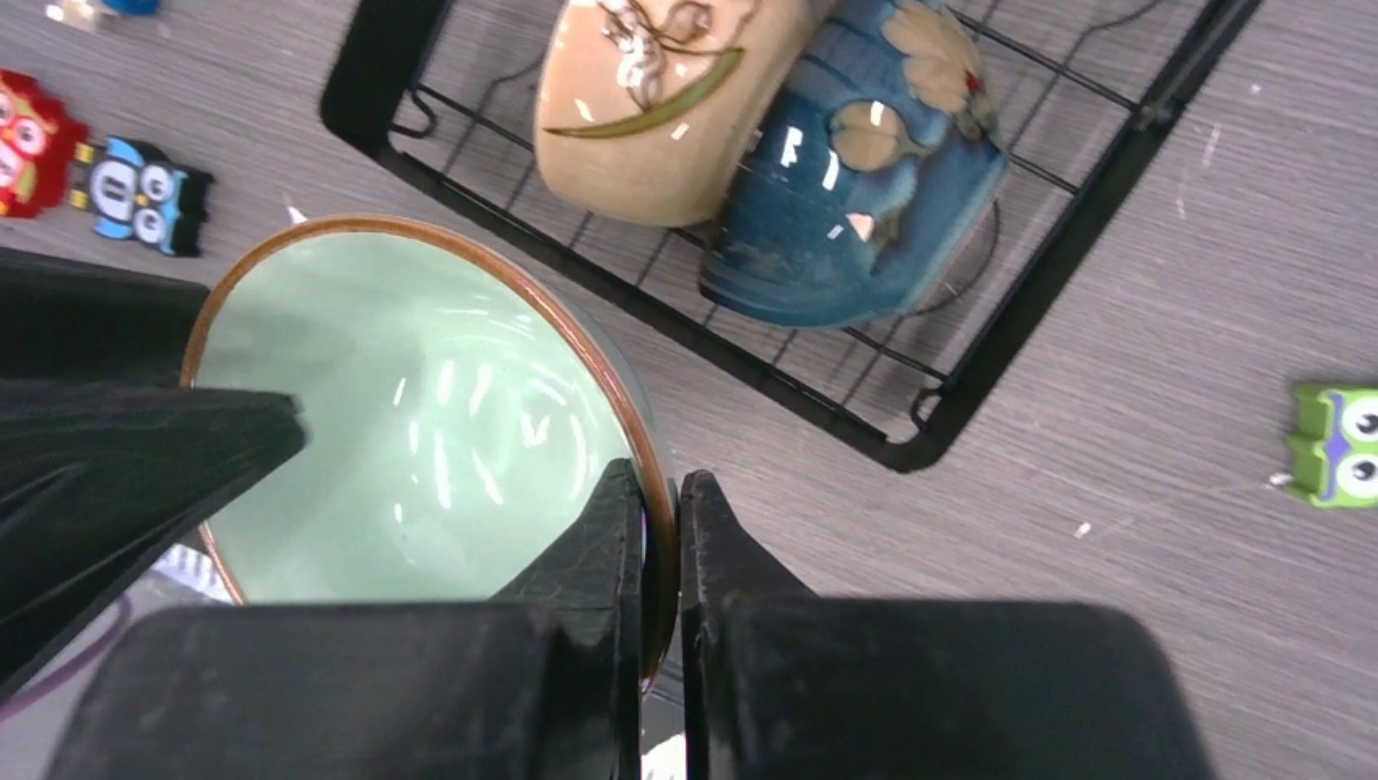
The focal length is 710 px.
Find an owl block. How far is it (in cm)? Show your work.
Location: (1333, 442)
Edge pixels: (1332, 385), (1332, 507)
Size in pixels = 507 - 385 = 122 px
True size ~ 4.9 cm
Distance = focal length * true size / size in pixels = 710 * 4.9 / 122 = 28.5 cm
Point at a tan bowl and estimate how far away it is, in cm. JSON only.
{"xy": [667, 69], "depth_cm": 20.8}
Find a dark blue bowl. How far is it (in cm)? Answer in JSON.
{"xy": [863, 186], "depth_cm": 19.5}
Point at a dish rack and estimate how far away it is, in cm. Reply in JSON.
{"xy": [1102, 64], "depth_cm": 28.6}
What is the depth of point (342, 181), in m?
0.364
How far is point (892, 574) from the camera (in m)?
0.340
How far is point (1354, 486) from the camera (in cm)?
27.8
